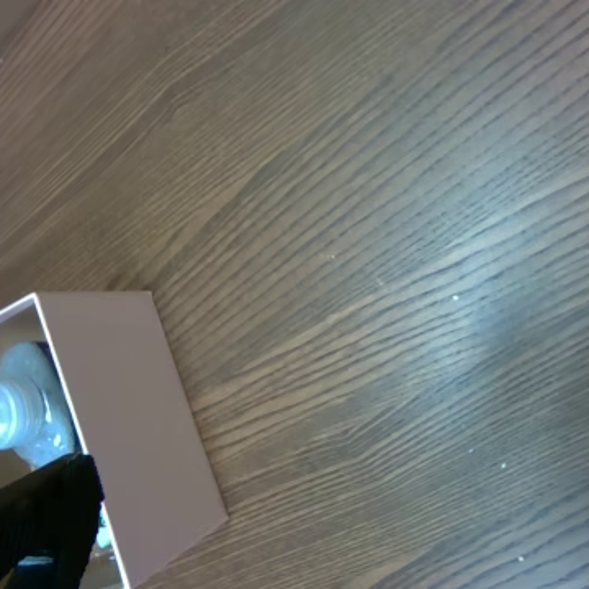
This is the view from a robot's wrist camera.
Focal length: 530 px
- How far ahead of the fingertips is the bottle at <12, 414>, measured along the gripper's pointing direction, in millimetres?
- 173 mm.
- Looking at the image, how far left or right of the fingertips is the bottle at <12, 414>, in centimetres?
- Left: 19.2 cm.
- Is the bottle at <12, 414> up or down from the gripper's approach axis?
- Down.
